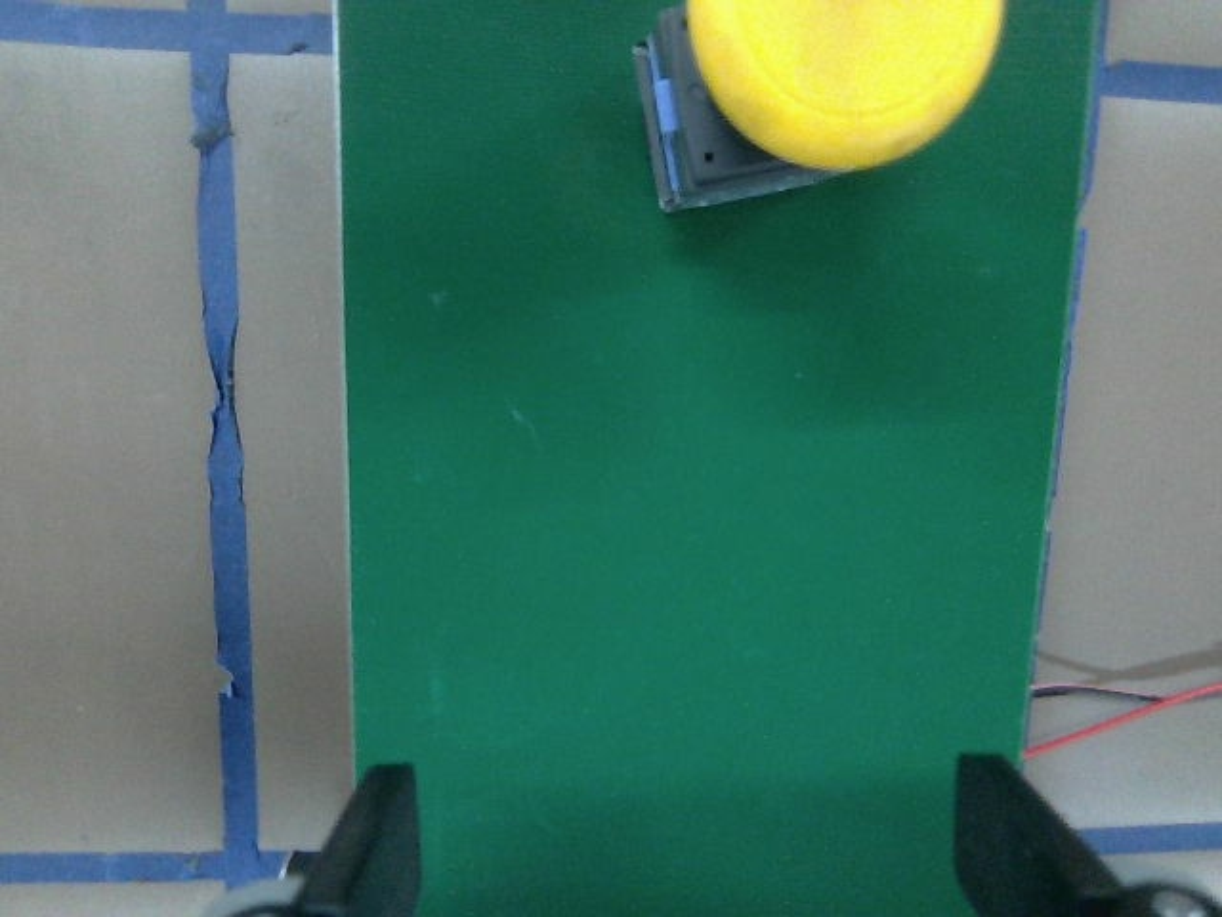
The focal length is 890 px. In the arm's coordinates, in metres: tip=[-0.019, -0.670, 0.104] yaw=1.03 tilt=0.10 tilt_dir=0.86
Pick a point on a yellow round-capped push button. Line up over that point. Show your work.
Yellow round-capped push button: at (833, 85)
Spot straight below the gripper: (654, 704)
Gap right in the image ≈ 0.016 m
Gap up in the image ≈ 0.110 m
Image right, in the arm's axes = (cos(yaw), sin(yaw)) = (cos(1.03), sin(1.03)) = (0.515, 0.857)
Image up, in the arm's axes = (-sin(yaw), cos(yaw)) = (-0.857, 0.515)
Move = gap right × image right + gap up × image up = 0.016 × (0.515, 0.857) + 0.110 × (-0.857, 0.515) = (-0.086, 0.070) m
Goal = tip + move = (-0.019, -0.670) + (-0.086, 0.070) = (-0.105, -0.600) m
Distance to move = √((-0.086)² + 0.070²) = 0.111 m
Lined up before the move (within 0.02 m)? 0.111 ≥ 0.02, so no
